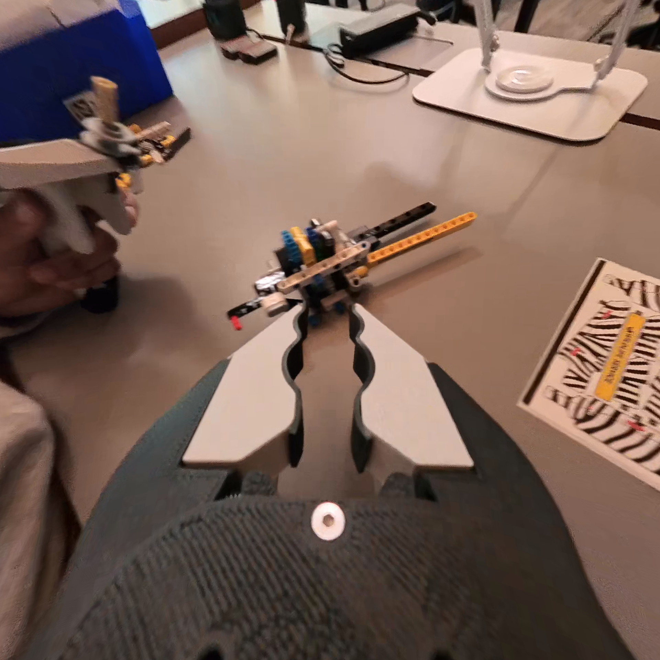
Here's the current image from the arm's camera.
Between pixel (554, 580) and pixel (299, 289), the object deeper in the scene is pixel (299, 289).
Comparing pixel (262, 149) with pixel (273, 304), the nearer to the camera is pixel (273, 304).
From the lens, pixel (551, 78) is about 32.5 cm away.
The range from the camera to pixel (535, 339) is 19.1 cm.
Straight-line distance, pixel (12, 130) to pixel (273, 304): 48.7 cm.
